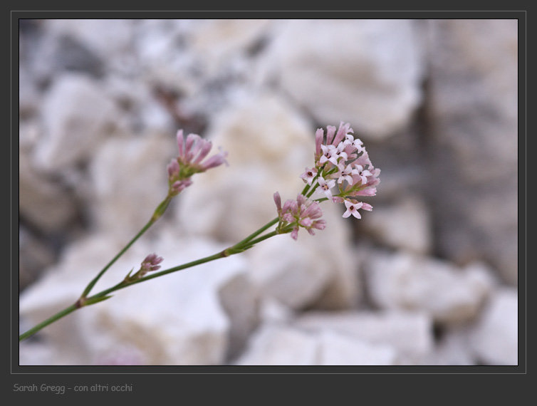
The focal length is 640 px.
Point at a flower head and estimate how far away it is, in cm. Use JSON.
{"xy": [342, 169], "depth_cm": 12.3}
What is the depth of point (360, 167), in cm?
12.3
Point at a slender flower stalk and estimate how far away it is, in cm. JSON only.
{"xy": [298, 213], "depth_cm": 12.5}
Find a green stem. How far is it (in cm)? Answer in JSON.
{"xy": [125, 283], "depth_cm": 12.8}
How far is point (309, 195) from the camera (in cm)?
12.5
